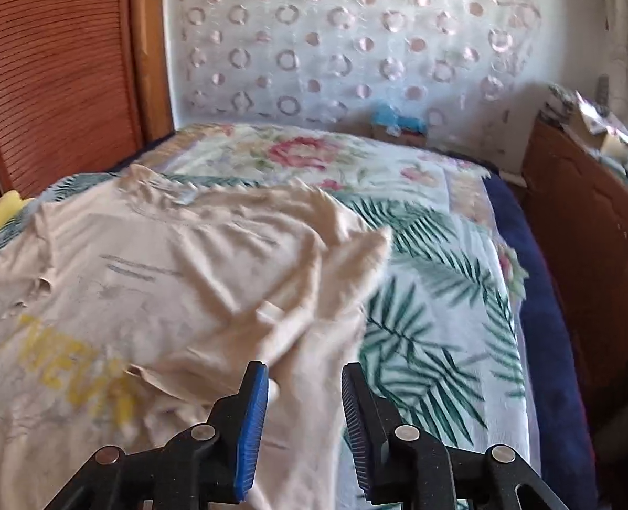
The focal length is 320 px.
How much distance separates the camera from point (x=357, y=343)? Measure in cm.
Depth: 22.0 cm.

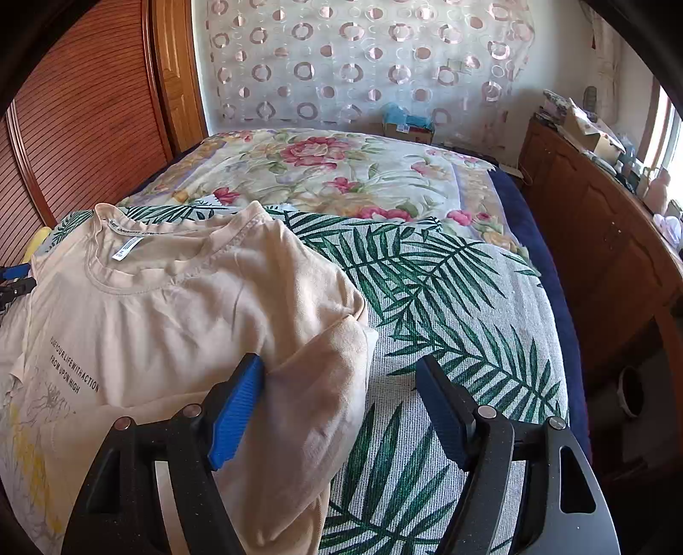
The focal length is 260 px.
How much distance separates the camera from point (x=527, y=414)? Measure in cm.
Depth: 9.9 cm.

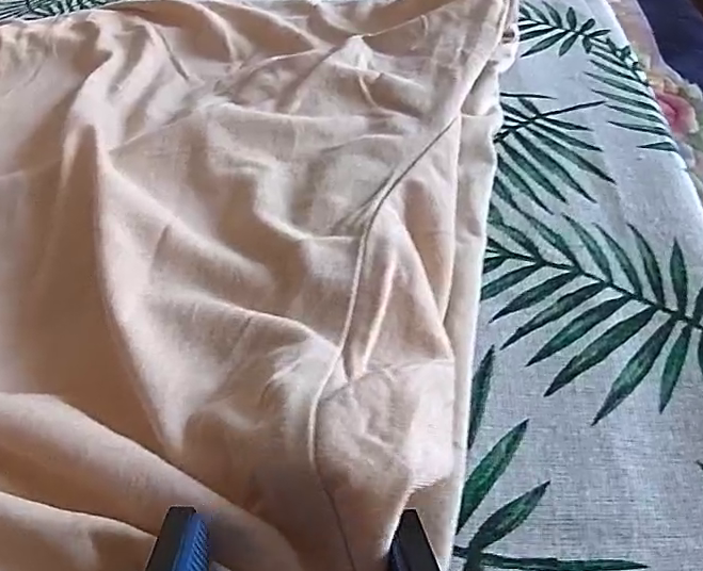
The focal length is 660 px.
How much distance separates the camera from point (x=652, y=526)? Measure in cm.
Depth: 14.2 cm.

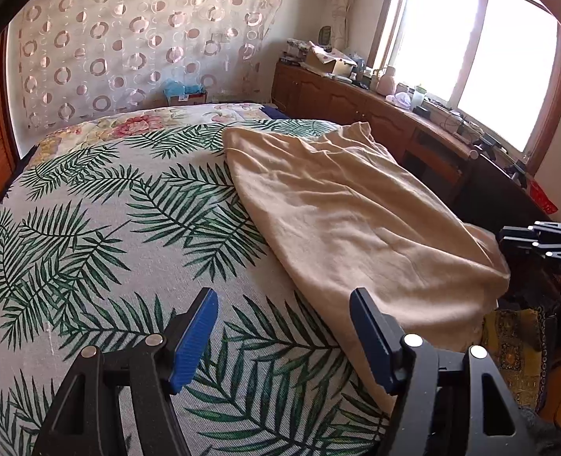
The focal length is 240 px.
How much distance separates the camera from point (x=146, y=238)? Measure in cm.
Depth: 18.9 cm.

